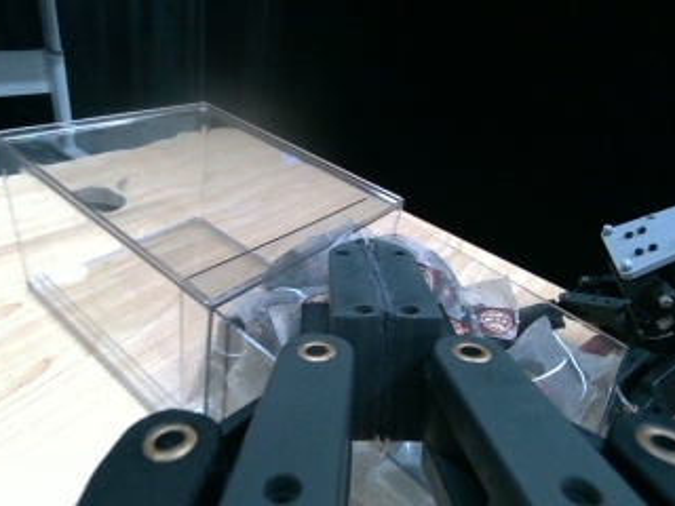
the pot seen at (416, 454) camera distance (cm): not found
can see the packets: YES
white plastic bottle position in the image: not in this picture
